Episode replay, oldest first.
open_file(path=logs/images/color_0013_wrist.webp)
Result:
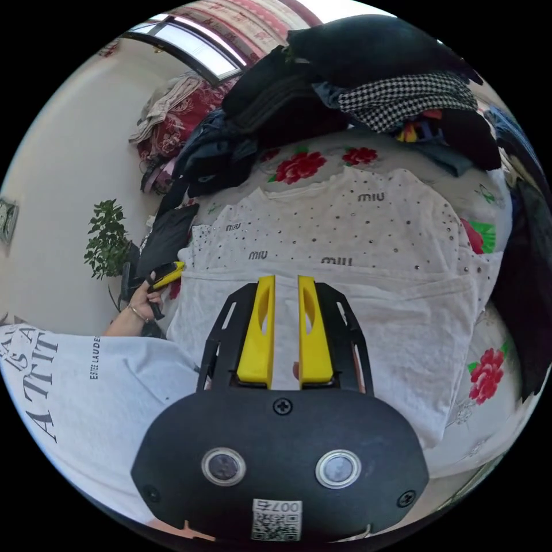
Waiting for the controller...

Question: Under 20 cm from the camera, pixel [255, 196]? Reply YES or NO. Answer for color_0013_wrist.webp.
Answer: NO

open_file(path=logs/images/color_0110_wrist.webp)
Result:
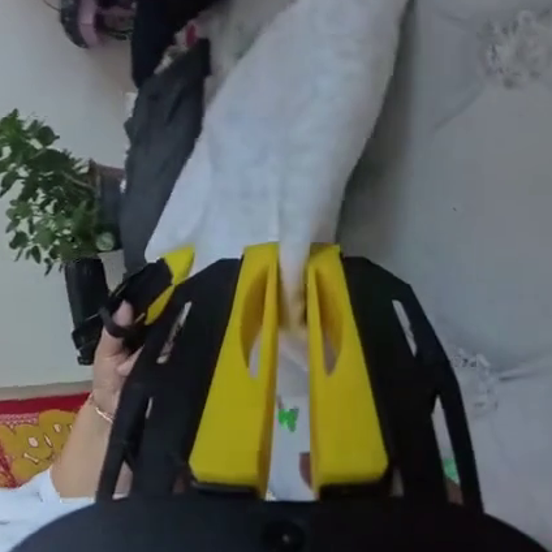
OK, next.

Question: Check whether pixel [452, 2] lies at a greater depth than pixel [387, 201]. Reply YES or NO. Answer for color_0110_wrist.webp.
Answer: NO

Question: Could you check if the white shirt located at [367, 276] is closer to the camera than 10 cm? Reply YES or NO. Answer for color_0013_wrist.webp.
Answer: NO

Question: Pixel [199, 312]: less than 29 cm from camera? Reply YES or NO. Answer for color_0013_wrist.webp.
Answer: NO

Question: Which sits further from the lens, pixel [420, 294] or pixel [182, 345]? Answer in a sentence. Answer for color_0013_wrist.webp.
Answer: Of pixel [182, 345] and pixel [420, 294], the one with the larger depth is pixel [182, 345].

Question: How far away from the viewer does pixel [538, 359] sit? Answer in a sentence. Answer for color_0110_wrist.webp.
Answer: The distance from the camera to pixel [538, 359] is 12.6 cm.

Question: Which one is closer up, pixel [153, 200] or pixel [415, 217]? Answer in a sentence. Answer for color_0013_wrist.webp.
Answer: In the comparison between pixel [153, 200] and pixel [415, 217], the closer to the camera is pixel [415, 217].

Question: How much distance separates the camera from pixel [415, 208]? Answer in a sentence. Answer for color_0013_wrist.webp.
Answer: The distance from the camera to pixel [415, 208] is 18.9 cm.

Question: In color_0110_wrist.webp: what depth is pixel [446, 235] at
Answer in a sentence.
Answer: From where the picture was taken, pixel [446, 235] is about 16.7 cm away.

